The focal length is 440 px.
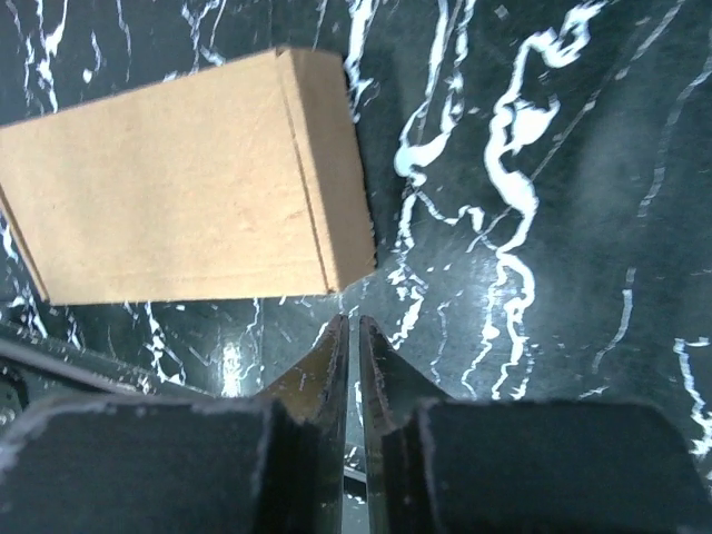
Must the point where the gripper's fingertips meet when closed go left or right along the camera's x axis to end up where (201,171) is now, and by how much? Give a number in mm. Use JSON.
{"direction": "left", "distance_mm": 62}

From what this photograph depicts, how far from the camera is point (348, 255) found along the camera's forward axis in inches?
7.29

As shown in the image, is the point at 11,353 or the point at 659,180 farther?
the point at 11,353

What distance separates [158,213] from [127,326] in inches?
5.94

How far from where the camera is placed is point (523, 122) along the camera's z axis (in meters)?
0.178

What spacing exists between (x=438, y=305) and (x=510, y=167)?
0.074 metres

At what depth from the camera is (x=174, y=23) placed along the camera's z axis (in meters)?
0.211

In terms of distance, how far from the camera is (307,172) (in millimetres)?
159

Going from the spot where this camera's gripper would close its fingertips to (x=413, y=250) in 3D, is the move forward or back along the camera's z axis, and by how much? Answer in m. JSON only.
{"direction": "forward", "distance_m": 0.064}

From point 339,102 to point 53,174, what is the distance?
0.455 feet

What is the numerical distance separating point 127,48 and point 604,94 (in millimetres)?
228

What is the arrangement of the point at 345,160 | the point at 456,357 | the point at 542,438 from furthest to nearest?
the point at 456,357
the point at 345,160
the point at 542,438

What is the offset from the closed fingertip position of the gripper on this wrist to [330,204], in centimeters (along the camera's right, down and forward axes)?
(-1.0, -4.6, 2.1)

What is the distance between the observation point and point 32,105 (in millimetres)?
259

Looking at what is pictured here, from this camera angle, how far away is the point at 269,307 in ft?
0.838

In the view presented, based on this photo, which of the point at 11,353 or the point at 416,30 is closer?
the point at 416,30

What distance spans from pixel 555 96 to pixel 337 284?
4.47 inches

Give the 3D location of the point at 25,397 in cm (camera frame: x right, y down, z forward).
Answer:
(-29.1, 10.9, 37.4)

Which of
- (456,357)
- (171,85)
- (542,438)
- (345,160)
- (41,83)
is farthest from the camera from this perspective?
(41,83)

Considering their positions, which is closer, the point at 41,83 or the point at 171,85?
the point at 171,85

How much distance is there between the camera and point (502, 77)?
174 mm

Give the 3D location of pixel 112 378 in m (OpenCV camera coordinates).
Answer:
(-0.199, 0.086, 0.348)

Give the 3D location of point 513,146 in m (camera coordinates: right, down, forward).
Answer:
(0.064, -0.053, 0.182)

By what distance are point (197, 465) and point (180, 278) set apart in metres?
0.183

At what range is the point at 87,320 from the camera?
0.316 metres

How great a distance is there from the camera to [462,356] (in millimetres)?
226

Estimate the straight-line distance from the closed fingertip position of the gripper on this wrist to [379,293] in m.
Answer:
0.080
